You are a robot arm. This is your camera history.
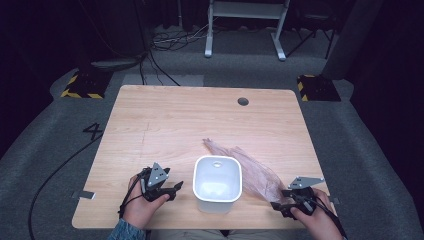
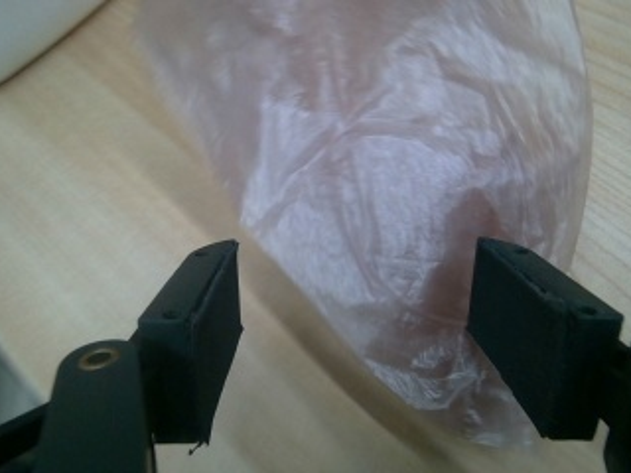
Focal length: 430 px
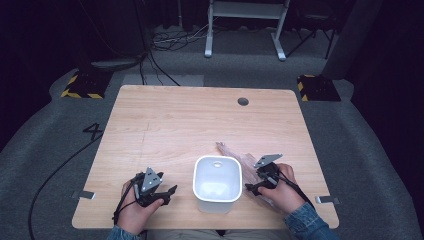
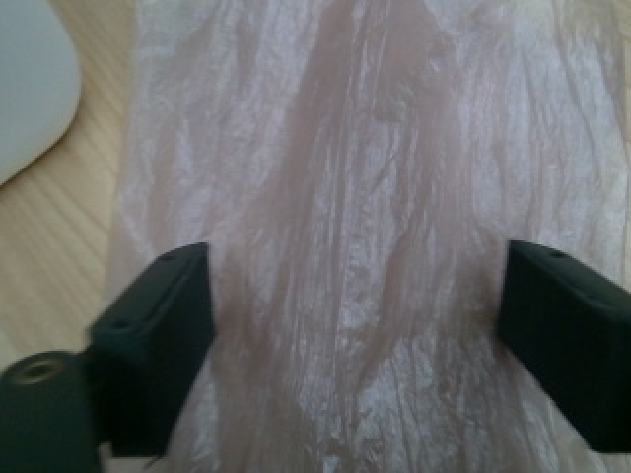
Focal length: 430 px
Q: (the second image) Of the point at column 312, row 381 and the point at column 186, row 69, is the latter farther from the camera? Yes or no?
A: Yes
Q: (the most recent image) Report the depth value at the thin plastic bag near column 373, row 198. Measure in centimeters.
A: 11.2cm
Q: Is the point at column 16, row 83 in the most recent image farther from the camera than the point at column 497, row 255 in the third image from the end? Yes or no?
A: Yes
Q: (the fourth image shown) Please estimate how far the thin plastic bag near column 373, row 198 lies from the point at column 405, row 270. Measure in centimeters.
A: 2.1cm
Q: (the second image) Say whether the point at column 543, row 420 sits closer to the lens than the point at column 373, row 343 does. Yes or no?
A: Yes
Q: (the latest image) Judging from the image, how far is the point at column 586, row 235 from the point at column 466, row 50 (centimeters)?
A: 6.1cm
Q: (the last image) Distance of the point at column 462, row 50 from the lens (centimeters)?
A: 12.3cm
